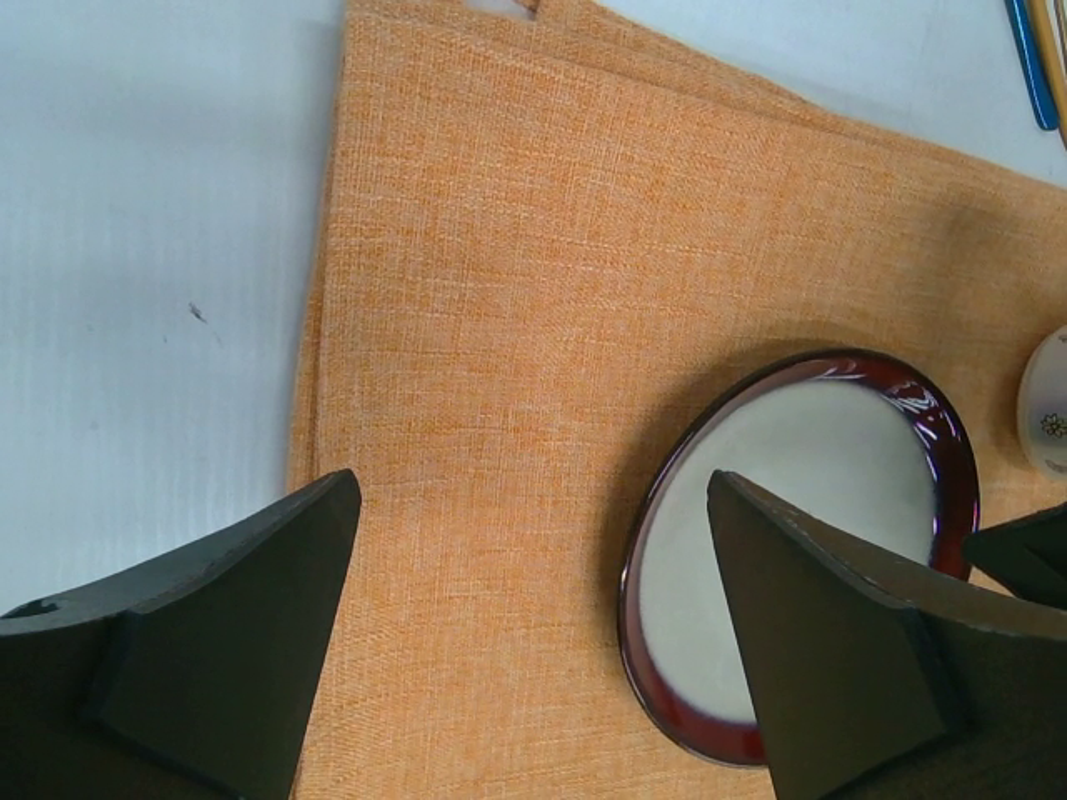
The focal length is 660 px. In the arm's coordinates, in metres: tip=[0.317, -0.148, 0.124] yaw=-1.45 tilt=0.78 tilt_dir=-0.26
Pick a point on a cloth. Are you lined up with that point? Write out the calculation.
Cloth: pixel (587, 220)
Spot straight below the gripper: (441, 412)
Gap right in the picture ≈ 0.055 m
Gap up in the picture ≈ 0.070 m
Picture right, in the arm's axes = (cos(yaw), sin(yaw)) = (cos(-1.45), sin(-1.45)) = (0.121, -0.993)
Picture up, in the arm's axes = (-sin(yaw), cos(yaw)) = (0.993, 0.121)
Move = gap right · picture right + gap up · picture up = 0.055 · (0.121, -0.993) + 0.070 · (0.993, 0.121) = (0.076, -0.046) m
Goal = tip + move = (0.317, -0.148) + (0.076, -0.046) = (0.393, -0.194) m
Distance to move = √(0.076² + (-0.046)²) = 0.089 m
Lined up (within 0.02 m)? 0.089 ≥ 0.02, so no
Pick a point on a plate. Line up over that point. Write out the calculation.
Plate: pixel (851, 434)
Spot straight below the gripper: (441, 412)
Gap right in the picture ≈ 0.195 m
Gap up in the picture ≈ -0.022 m
Picture right, in the arm's axes = (cos(yaw), sin(yaw)) = (cos(-1.45), sin(-1.45)) = (0.121, -0.993)
Picture up, in the arm's axes = (-sin(yaw), cos(yaw)) = (0.993, 0.121)
Move = gap right · picture right + gap up · picture up = 0.195 · (0.121, -0.993) + (-0.022) · (0.993, 0.121) = (0.002, -0.196) m
Goal = tip + move = (0.317, -0.148) + (0.002, -0.196) = (0.319, -0.344) m
Distance to move = √(0.002² + (-0.196)²) = 0.196 m
Lined up to begin with (within 0.02 m)? 0.196 ≥ 0.02, so no
